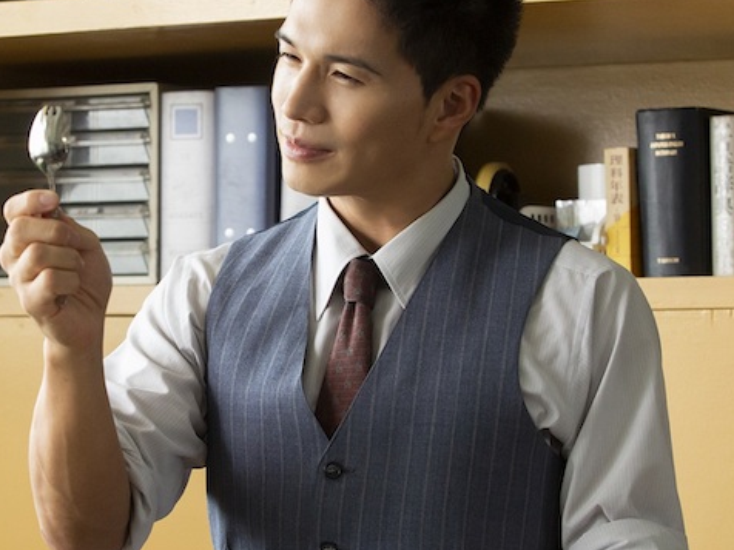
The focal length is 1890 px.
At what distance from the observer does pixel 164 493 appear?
1.67 m

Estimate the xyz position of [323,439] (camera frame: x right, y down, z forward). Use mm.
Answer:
(-37, 139, 1584)

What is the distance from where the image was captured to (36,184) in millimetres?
2736

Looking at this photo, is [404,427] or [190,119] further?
[190,119]

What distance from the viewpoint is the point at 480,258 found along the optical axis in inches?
64.7

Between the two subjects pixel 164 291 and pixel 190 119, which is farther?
pixel 190 119

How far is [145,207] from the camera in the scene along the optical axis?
2.59 meters

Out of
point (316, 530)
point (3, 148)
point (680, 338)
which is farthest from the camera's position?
point (3, 148)

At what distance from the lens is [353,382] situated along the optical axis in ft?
5.29

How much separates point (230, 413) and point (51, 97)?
3.71ft

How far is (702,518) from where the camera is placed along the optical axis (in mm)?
2282

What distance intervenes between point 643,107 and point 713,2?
406 millimetres

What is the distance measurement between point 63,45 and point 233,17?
0.31 meters

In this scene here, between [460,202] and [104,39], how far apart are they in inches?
36.9

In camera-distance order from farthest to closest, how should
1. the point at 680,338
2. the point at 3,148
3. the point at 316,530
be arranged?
the point at 3,148 > the point at 680,338 > the point at 316,530

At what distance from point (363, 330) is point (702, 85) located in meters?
1.08

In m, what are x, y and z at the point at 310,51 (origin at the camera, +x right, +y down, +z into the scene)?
(-0.05, -0.19, 1.59)

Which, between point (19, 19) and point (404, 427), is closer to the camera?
point (404, 427)

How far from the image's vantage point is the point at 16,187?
274 cm

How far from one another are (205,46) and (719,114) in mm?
704

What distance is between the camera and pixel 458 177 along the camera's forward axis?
5.63ft

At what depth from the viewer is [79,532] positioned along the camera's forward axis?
1554 millimetres

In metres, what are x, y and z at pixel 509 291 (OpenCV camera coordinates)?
(0.12, 0.01, 1.62)
